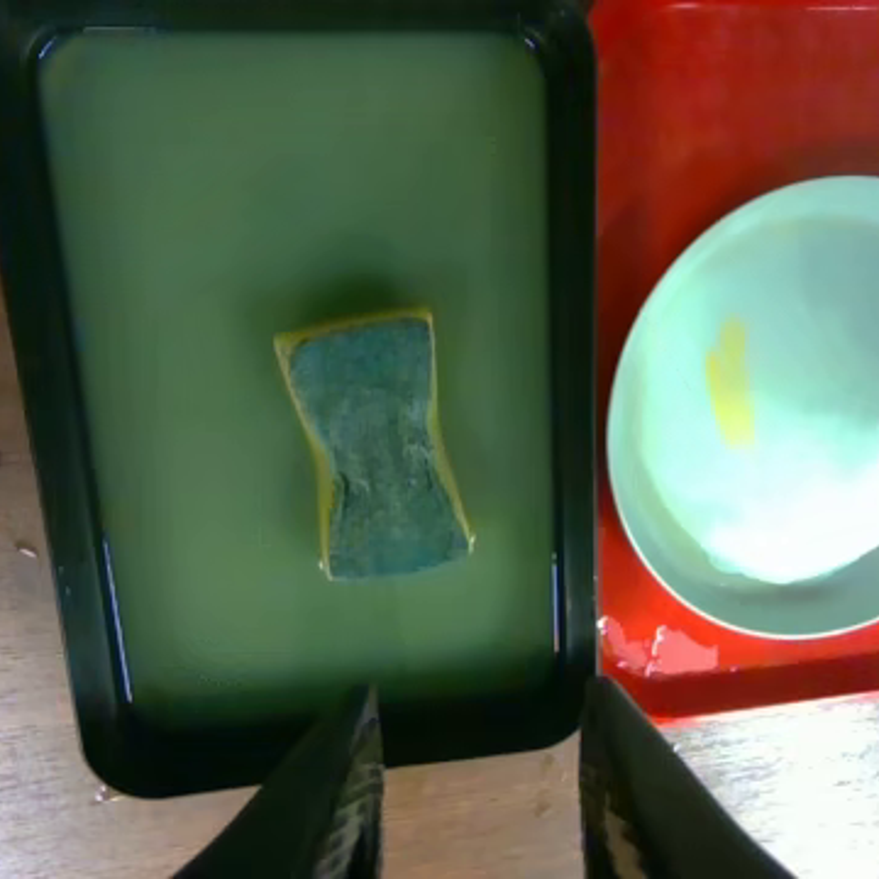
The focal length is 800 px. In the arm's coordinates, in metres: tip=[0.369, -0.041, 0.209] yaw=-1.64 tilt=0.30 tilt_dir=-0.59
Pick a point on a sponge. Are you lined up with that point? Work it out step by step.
Sponge: pixel (357, 365)
Going straight down, the gripper lands at: (406, 431)
Gap right in the picture ~ -0.017 m
Gap up in the picture ~ 0.024 m
Picture right, in the arm's axes = (cos(yaw), sin(yaw)) = (cos(-1.64), sin(-1.64)) = (-0.069, -0.998)
Picture up, in the arm's axes = (-sin(yaw), cos(yaw)) = (0.998, -0.069)
Move = gap right * picture right + gap up * picture up = -0.017 * (-0.069, -0.998) + 0.024 * (0.998, -0.069) = (0.025, 0.015) m
Goal = tip + move = (0.369, -0.041) + (0.025, 0.015) = (0.394, -0.026) m
Distance to move = sqrt(0.025**2 + 0.015**2) = 0.029 m
Lined up (within 0.02 m)? 0.029 >= 0.02, so no
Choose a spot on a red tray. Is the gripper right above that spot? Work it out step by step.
Red tray: pixel (765, 94)
Going straight down, the gripper lands at: (406, 431)
Gap right in the picture ~ 0.138 m
Gap up in the picture ~ 0.126 m
Picture right, in the arm's axes = (cos(yaw), sin(yaw)) = (cos(-1.64), sin(-1.64)) = (-0.069, -0.998)
Picture up, in the arm's axes = (-sin(yaw), cos(yaw)) = (0.998, -0.069)
Move = gap right * picture right + gap up * picture up = 0.138 * (-0.069, -0.998) + 0.126 * (0.998, -0.069) = (0.116, -0.146) m
Goal = tip + move = (0.369, -0.041) + (0.116, -0.146) = (0.485, -0.187) m
Distance to move = sqrt(0.116**2 + (-0.146)**2) = 0.186 m
Lined up (within 0.02 m)? 0.186 >= 0.02, so no
